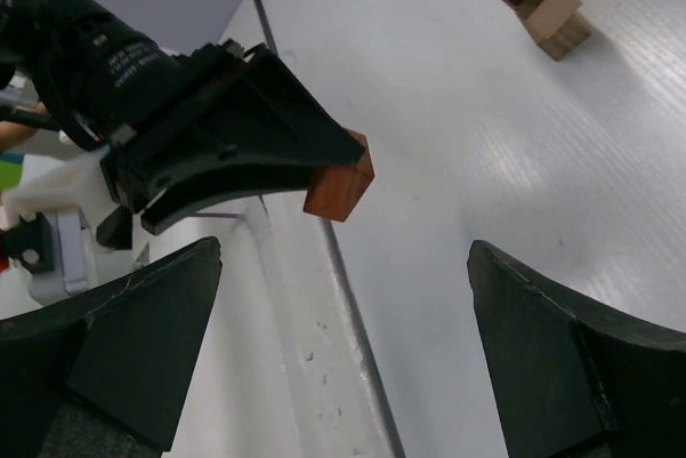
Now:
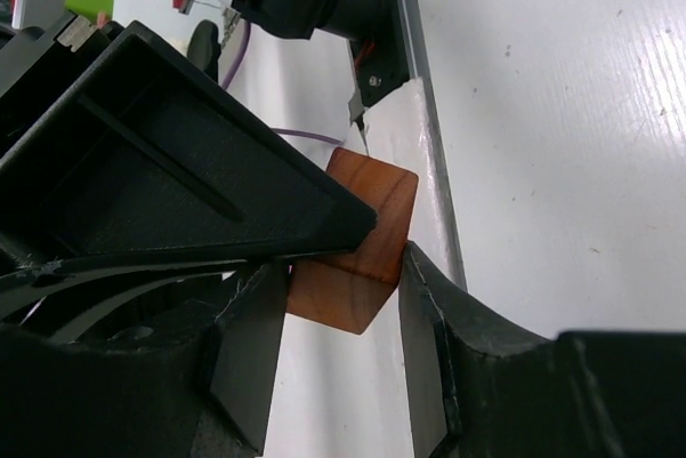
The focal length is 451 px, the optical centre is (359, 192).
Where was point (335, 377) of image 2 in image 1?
[252, 421]
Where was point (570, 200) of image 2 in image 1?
[397, 174]
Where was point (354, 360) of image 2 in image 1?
[268, 390]
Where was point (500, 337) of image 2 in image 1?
on the gripper
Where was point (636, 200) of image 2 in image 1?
[430, 156]
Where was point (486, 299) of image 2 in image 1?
[360, 270]
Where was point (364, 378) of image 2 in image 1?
[278, 401]
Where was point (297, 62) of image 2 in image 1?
hidden
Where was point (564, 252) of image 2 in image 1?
[400, 209]
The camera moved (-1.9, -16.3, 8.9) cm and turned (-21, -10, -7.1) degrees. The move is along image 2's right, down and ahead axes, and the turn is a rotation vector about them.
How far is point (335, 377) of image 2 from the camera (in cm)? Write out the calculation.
Same point in image 1: (252, 421)
Lens distortion: small
With the camera's turn undone = (252, 421) rotated by (21, 10, 7.1) degrees = (325, 227)
Disparity in y = 227 - 377 = -150 px
Pixels from centre = 227 - 192 = 35 px
Depth = (focal length * move down - pixels from centre * move ahead) / disparity = (451 * (-16.3) - 35 * 8.9) / (-150) = (-7351.3 - 311.5) / (-150) = -7662.8 / (-150) = 51.1 cm
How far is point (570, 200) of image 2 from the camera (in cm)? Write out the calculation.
Same point in image 1: (397, 174)
Lens distortion: small
With the camera's turn undone = (397, 174) rotated by (21, 10, 7.1) degrees = (499, 5)
Disparity in y = 5 - 200 = -195 px
Pixels from centre = 5 - 192 = -187 px
Depth = (focal length * move down - pixels from centre * move ahead) / disparity = (451 * (-16.3) - (-187) * 8.9) / (-195) = (-7351.3 - (-1664.3)) / (-195) = -5687 / (-195) = 29.2 cm
